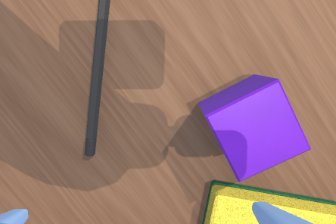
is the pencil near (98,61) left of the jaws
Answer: Yes
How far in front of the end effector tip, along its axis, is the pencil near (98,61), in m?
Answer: 0.089 m
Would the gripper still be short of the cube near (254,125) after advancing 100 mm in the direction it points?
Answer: No
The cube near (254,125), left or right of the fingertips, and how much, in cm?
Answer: Right: 5.9 cm
